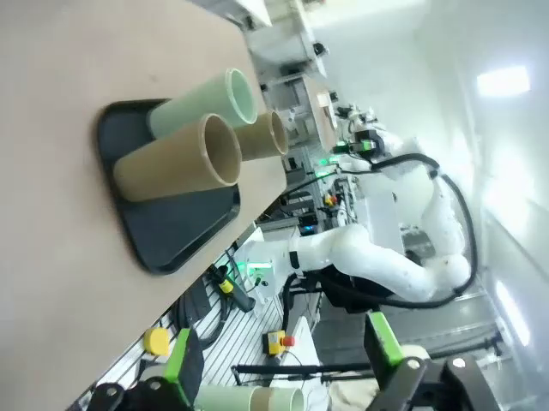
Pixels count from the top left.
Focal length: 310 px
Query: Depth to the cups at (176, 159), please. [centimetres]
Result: 32.3 cm
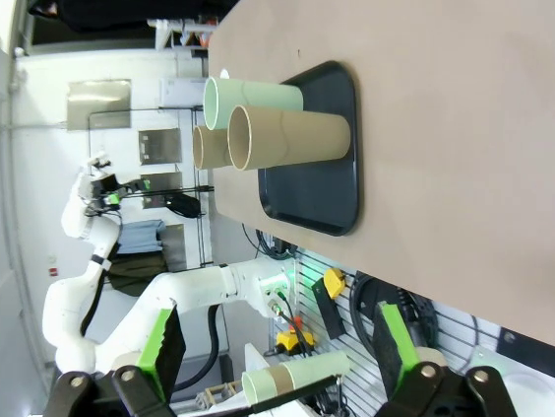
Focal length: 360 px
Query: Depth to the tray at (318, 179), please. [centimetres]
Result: 58.5 cm
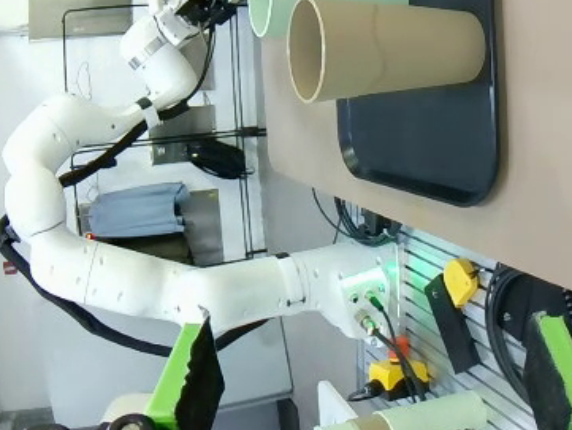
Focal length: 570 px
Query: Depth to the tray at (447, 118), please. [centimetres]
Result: 53.9 cm
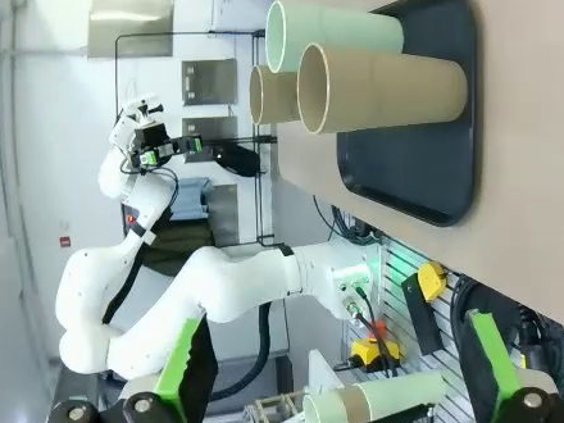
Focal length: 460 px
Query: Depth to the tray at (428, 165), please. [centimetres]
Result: 51.9 cm
